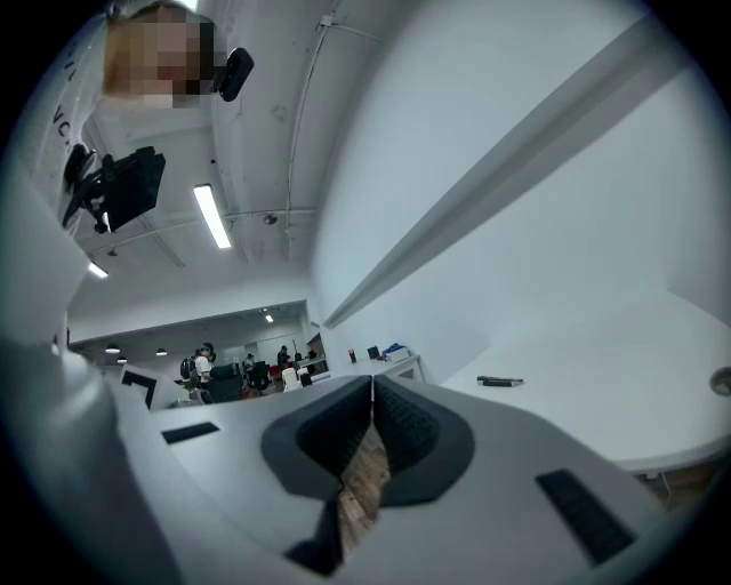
- point (263, 378) observed depth: 4.03 metres
- depth to point (295, 301): 3.55 metres
- depth reading for point (302, 274): 3.80 metres
- point (288, 237) depth from viewpoint: 2.98 metres
